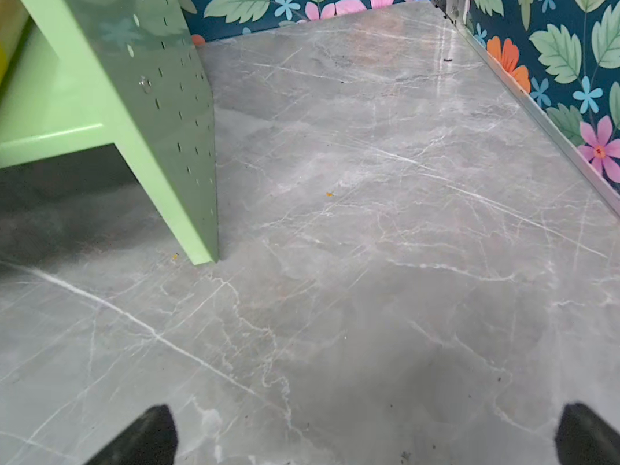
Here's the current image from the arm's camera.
closest between the spot at pixel (63, 120) and the spot at pixel (619, 217) - The spot at pixel (63, 120).
farther object (the spot at pixel (331, 1) | the spot at pixel (251, 232)) - The spot at pixel (331, 1).
3D distance between the spot at pixel (619, 217) and the spot at pixel (246, 121) - 31.6 cm.
the spot at pixel (246, 121) observed depth - 37.1 cm.
